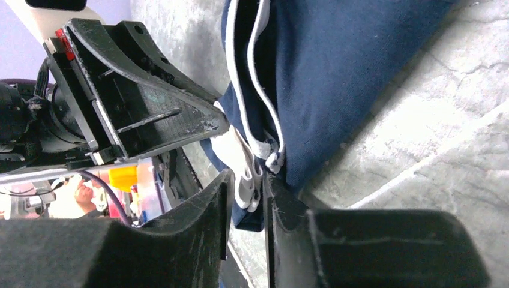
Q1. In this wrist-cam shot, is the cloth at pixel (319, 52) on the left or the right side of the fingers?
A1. Easy: right.

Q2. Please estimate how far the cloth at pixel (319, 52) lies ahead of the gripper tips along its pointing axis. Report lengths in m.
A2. Roughly 0.014 m.

